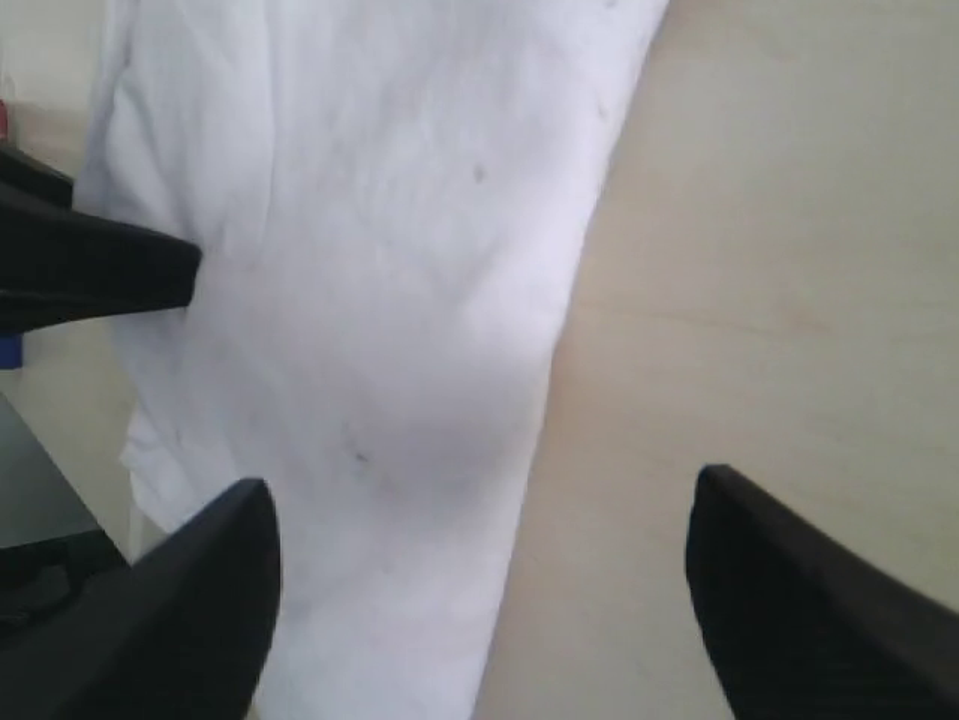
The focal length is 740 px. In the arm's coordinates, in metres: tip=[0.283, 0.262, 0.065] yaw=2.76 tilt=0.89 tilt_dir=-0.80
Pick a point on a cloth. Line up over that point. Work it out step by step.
Cloth: pixel (381, 168)
Where the gripper would land: (709, 477)
Gap right in the picture ≈ -0.078 m
Gap up in the picture ≈ 0.073 m
Picture right, in the arm's axes = (cos(yaw), sin(yaw)) = (cos(2.76), sin(2.76)) = (-0.928, 0.372)
Picture up, in the arm's axes = (-sin(yaw), cos(yaw)) = (-0.372, -0.928)
Move = gap right * picture right + gap up * picture up = -0.078 * (-0.928, 0.372) + 0.073 * (-0.372, -0.928) = (0.045, -0.097) m
Target = tip + move = (0.283, 0.262) + (0.045, -0.097) = (0.328, 0.165) m
Distance to move = sqrt(0.045^2 + (-0.097)^2) = 0.107 m
Already lined up (within 0.02 m)? 0.107 >= 0.02, so no
